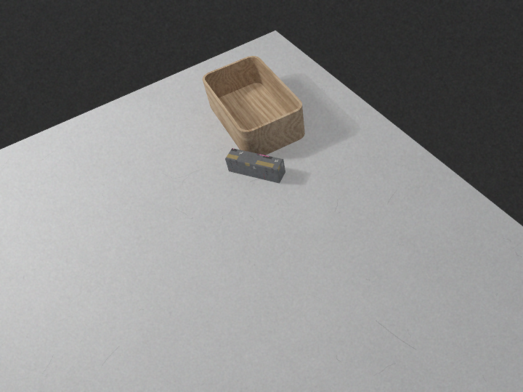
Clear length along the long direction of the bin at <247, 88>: 15.7 cm
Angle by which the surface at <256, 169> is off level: 89°
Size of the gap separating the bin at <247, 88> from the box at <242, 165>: 0.9 cm
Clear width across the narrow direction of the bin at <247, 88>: 9.1 cm
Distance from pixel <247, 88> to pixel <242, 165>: 19.4 cm
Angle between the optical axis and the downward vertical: 41°
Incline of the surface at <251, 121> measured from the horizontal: 0°
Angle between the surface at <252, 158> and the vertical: 90°
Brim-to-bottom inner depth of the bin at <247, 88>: 4.9 cm
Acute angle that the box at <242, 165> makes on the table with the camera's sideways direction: 24°
